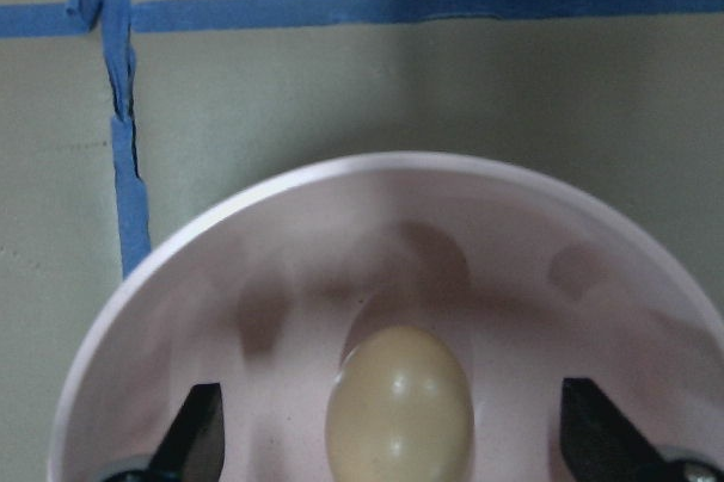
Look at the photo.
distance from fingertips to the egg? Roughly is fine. 0.01 m.
